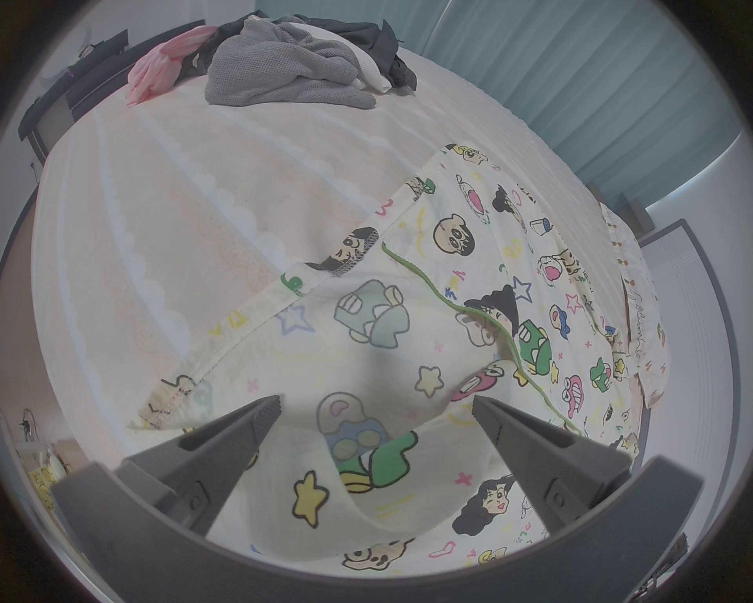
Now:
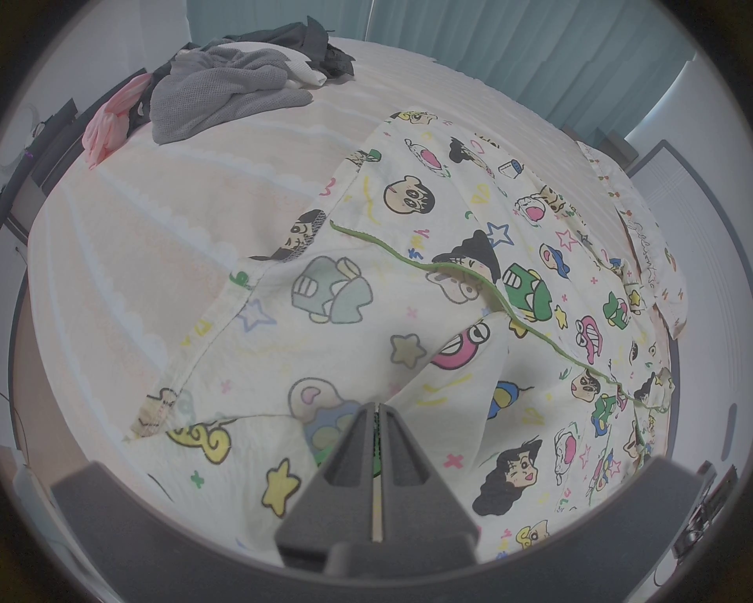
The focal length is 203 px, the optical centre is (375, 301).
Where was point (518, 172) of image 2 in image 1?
[546, 230]
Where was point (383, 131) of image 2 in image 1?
[439, 161]
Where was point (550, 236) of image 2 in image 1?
[561, 298]
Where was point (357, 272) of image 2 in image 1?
[400, 300]
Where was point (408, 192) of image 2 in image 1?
[453, 231]
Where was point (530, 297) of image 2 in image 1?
[535, 352]
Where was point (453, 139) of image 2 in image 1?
[499, 187]
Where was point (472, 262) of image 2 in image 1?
[499, 314]
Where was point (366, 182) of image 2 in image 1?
[421, 214]
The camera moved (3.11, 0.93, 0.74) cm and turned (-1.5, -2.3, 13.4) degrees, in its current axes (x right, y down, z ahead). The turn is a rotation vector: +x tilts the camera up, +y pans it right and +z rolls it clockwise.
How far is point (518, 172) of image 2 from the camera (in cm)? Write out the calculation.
In image 1: (546, 230)
Lens distortion: too large to triangulate
Estimated depth ≈ 19.4 cm
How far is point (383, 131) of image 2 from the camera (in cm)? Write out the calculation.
In image 1: (439, 161)
Lens distortion: too large to triangulate
Estimated depth ≈ 17.8 cm
